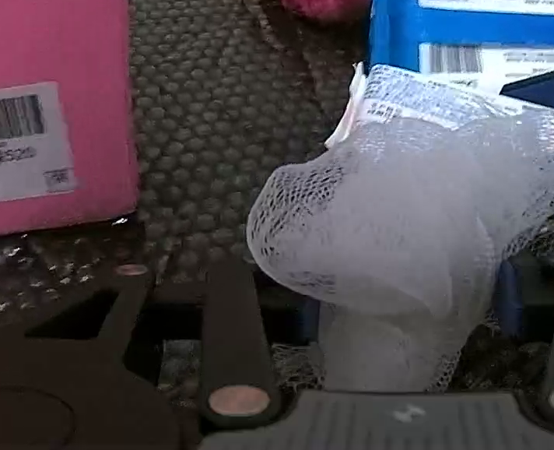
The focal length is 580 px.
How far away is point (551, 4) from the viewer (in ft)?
0.721

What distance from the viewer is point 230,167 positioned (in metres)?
0.201

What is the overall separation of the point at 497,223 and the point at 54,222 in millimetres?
127

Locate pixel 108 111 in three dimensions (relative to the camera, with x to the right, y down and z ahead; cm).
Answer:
(-4.4, -2.7, 14.4)

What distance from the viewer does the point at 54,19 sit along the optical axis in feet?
0.389

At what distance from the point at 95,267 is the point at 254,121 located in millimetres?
86

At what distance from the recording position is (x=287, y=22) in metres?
0.266

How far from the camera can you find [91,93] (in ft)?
0.452

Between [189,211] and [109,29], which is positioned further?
[189,211]

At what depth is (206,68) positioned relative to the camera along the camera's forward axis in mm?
237

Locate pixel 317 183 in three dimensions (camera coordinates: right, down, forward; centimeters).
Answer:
(0.8, -0.8, 11.3)

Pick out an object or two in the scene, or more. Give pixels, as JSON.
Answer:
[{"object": "white mesh bath puff", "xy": [422, 193]}]

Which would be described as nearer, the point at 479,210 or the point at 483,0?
the point at 479,210

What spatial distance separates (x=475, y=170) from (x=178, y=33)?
0.178 m

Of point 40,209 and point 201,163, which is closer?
point 40,209

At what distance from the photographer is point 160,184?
7.64 inches

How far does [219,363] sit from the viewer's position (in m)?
0.079

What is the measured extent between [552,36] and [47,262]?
0.218 meters
